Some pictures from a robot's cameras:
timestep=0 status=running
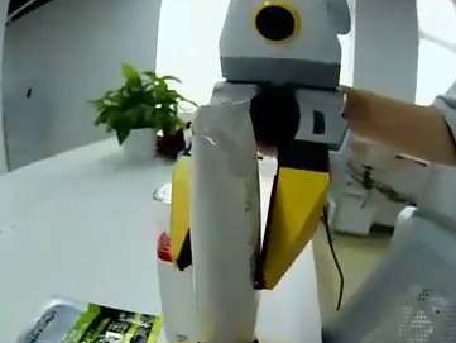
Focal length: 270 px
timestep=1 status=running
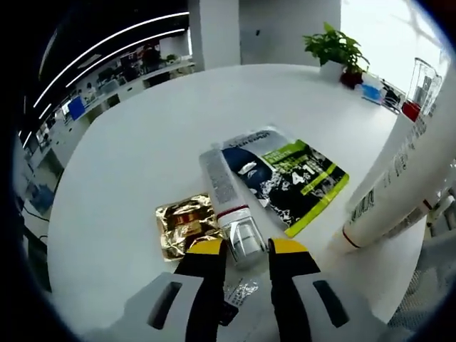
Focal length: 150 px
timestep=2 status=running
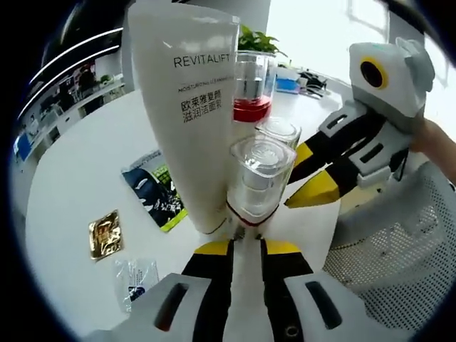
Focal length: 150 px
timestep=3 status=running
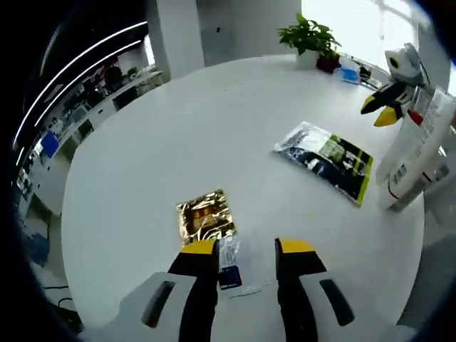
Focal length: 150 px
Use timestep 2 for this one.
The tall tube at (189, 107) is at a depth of 2.0 inches.
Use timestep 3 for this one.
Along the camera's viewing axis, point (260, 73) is 21.8 inches out.
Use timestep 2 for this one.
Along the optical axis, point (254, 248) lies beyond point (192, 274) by 3.5 inches.
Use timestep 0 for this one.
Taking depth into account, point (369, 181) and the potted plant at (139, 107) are 75.3 inches apart.
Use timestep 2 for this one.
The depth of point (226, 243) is 4.0 inches.
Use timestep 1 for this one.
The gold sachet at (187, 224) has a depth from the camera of 5.3 inches.
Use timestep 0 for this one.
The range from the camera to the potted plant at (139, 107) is 33.9 inches.
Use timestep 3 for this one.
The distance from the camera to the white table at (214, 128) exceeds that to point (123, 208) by 4.0 inches.
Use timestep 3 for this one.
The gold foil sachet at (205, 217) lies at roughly 6.6 inches from the camera.
